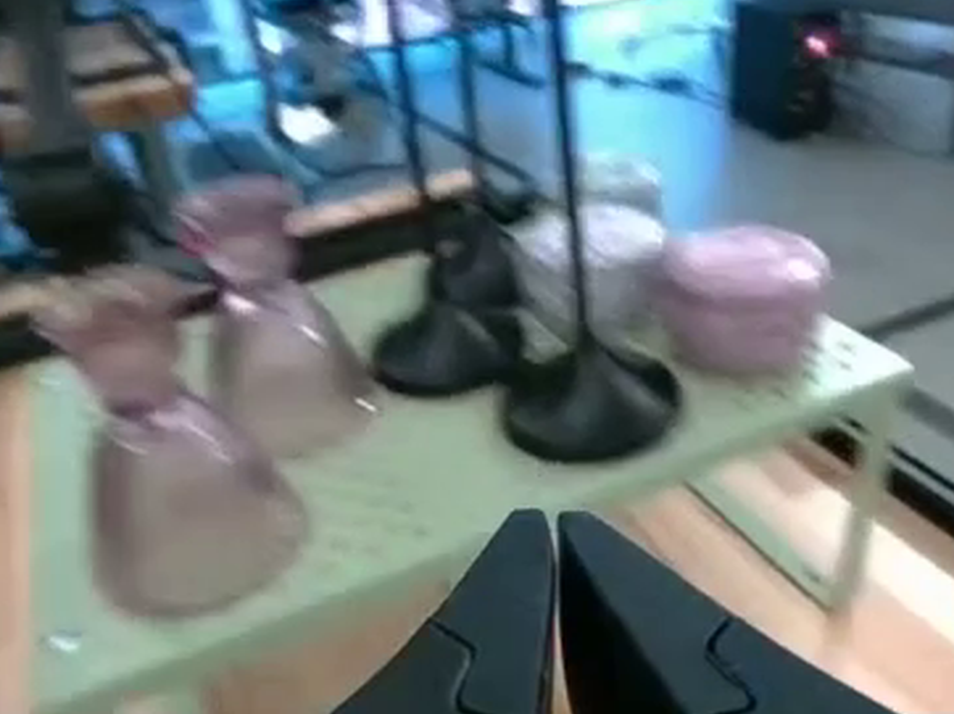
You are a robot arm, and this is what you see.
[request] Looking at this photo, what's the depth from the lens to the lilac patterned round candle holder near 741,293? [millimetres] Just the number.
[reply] 306
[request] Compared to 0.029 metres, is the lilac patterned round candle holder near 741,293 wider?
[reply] Yes.
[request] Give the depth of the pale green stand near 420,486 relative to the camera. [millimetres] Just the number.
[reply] 295
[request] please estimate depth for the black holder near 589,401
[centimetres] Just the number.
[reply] 30.0
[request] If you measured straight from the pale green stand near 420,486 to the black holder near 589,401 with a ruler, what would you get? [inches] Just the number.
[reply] 2.6
